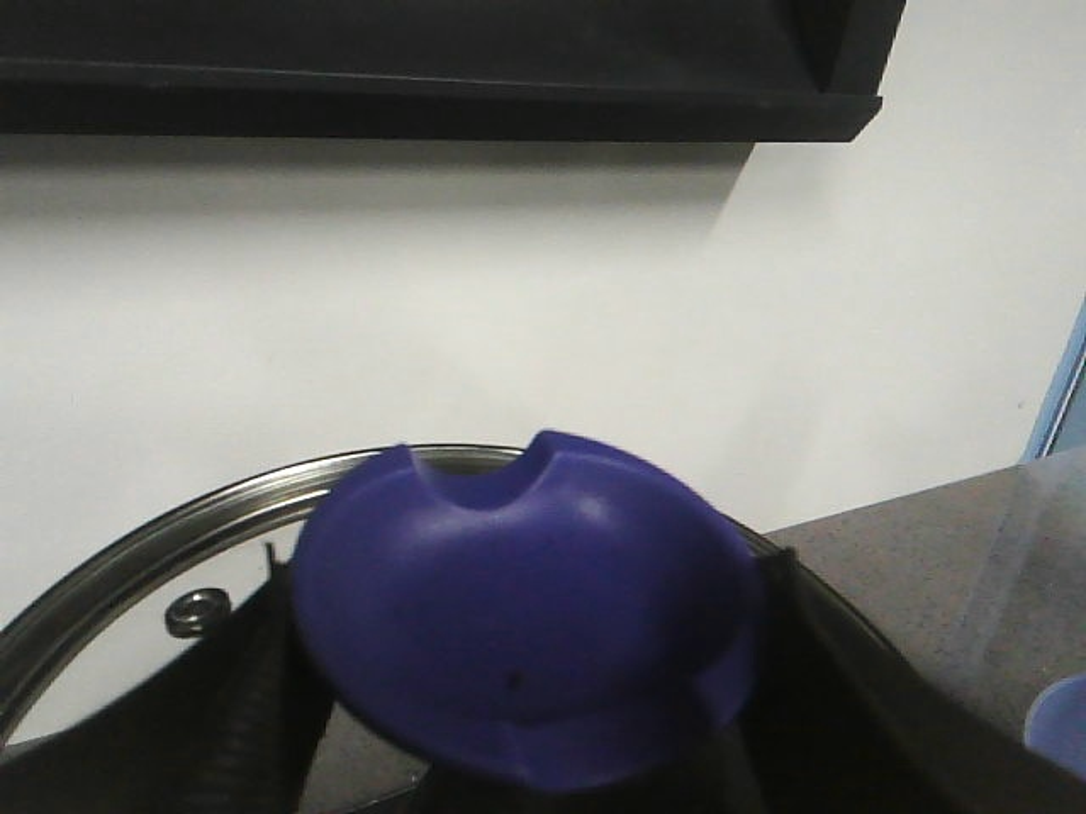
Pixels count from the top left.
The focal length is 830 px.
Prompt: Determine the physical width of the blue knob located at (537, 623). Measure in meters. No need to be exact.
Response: 0.06

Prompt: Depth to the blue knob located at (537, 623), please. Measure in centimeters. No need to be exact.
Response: 11

